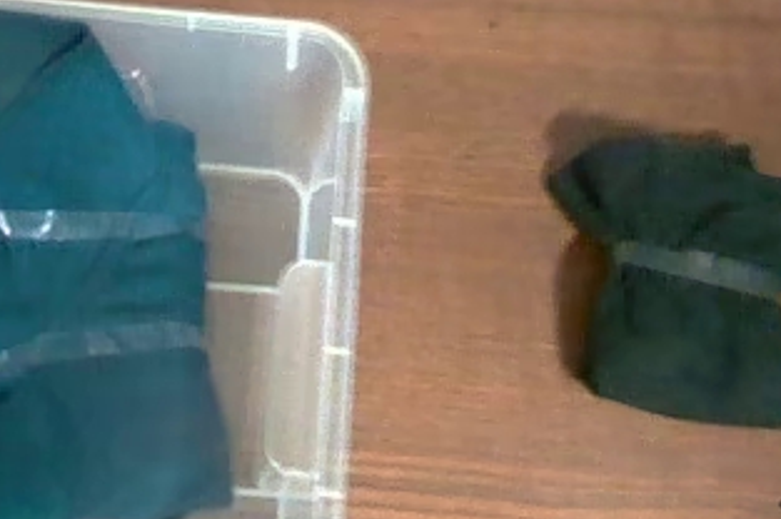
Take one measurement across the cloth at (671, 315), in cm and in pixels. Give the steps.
Real size ~ 15.9 cm
Endpoints: (667, 414), (681, 137)
Apparent size = sqrt((681 - 667)**2 + (414 - 137)**2) = 277 px
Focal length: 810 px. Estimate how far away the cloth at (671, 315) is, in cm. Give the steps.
Depth = focal length * real size / apparent size = 810 * 15.9 / 277 = 46.5 cm
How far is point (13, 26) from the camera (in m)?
0.346
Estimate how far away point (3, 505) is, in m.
0.298
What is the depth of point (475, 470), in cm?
42.8
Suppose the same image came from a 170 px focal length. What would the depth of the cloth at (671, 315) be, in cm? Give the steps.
Depth = focal length * real size / apparent size = 170 * 15.9 / 277 = 9.8 cm
